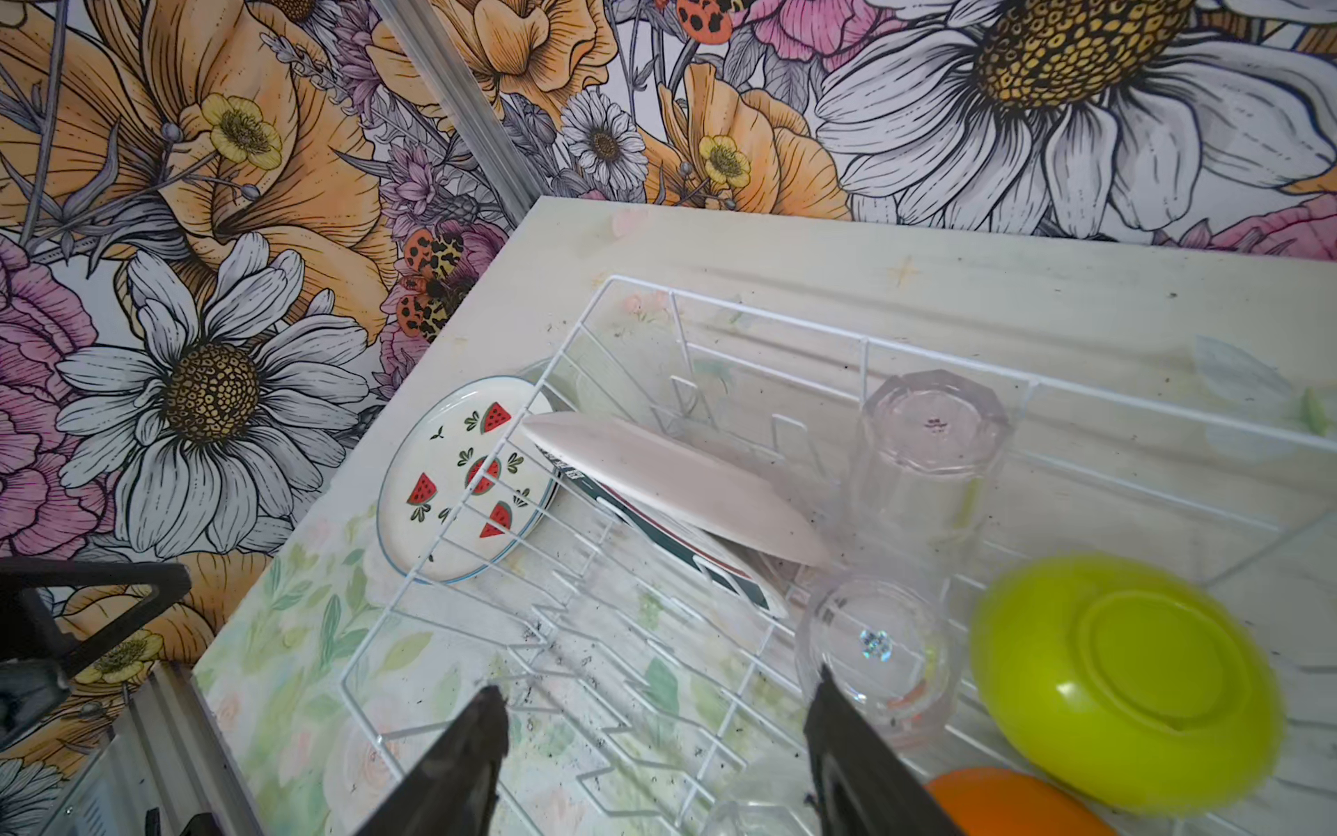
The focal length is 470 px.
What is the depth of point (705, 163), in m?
0.53
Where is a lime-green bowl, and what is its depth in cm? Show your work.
Position in the image: (1129, 680)
Opposite edges: (1069, 786), (1185, 582)
Size in the image = √((1185 - 1069)² + (786 - 582)²) = 235 px
Real size ≈ 9.6 cm
Distance = focal length × real size / size in the image = 470 × 9.6 / 235 = 19.2 cm
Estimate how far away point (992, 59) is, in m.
0.33
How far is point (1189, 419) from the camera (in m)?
0.29
